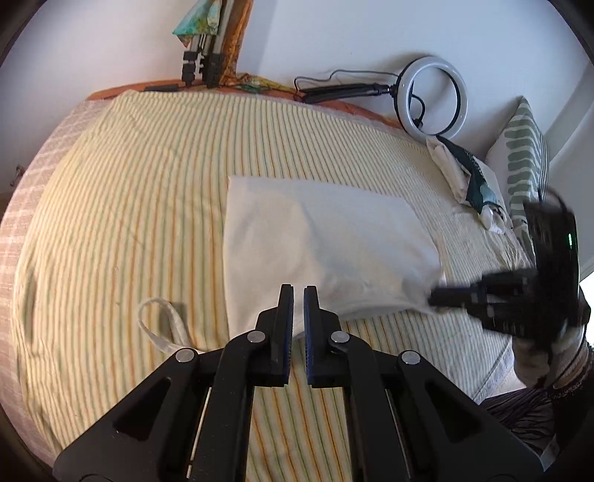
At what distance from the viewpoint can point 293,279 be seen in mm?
148

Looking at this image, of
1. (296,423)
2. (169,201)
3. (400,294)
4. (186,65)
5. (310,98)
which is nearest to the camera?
(296,423)

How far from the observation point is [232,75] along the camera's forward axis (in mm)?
354

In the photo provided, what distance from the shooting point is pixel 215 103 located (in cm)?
30.8

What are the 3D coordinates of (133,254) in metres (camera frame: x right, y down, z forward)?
(-0.139, 0.017, 0.156)

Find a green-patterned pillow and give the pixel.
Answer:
[524,156]

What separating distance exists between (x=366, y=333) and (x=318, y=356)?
0.14 metres

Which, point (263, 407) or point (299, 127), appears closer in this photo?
point (263, 407)

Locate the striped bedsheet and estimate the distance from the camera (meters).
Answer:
(130, 185), 0.189 meters

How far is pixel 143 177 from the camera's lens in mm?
198

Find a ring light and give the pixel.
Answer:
(432, 96)

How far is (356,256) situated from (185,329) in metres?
0.14

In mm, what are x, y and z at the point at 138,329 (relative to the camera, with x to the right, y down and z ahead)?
(-118, 70, 128)

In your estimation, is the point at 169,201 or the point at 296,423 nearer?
the point at 296,423

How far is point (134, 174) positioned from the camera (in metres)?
0.20

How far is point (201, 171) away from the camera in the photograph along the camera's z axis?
225 mm

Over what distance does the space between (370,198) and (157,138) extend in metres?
0.27

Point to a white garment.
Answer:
(327, 241)

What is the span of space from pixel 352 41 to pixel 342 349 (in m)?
0.54

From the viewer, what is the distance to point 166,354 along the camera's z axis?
126 mm

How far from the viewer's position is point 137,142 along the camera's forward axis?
22.2cm
